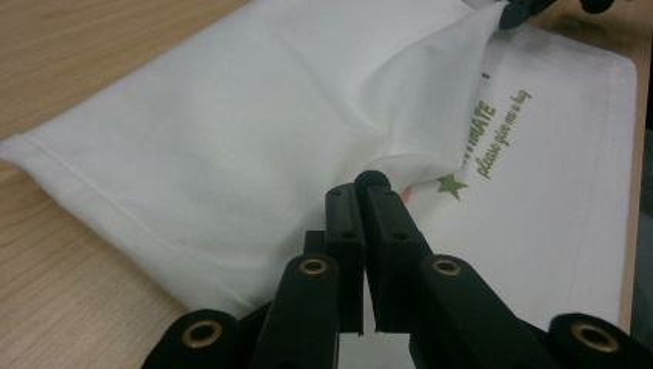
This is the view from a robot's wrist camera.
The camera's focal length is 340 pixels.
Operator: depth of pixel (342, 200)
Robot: 97 millimeters
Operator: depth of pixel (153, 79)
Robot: 175 millimeters
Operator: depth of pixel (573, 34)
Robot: 292 millimeters
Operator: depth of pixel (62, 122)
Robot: 148 millimeters
